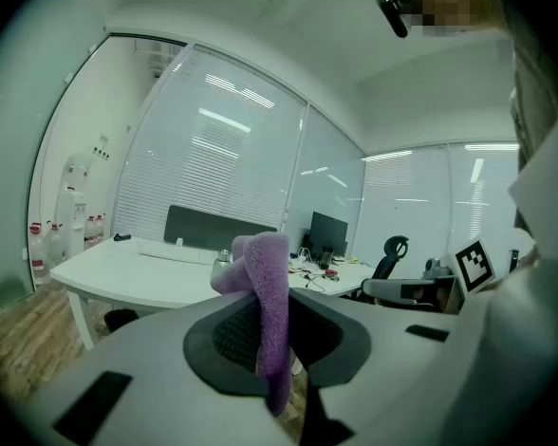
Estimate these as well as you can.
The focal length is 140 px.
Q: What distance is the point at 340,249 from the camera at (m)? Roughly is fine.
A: ~1.5 meters
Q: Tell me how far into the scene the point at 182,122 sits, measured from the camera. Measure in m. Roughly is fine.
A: ~0.7 meters
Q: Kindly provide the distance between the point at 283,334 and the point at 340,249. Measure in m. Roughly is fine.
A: ~1.6 meters
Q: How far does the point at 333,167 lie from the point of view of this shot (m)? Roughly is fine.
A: ~1.5 meters
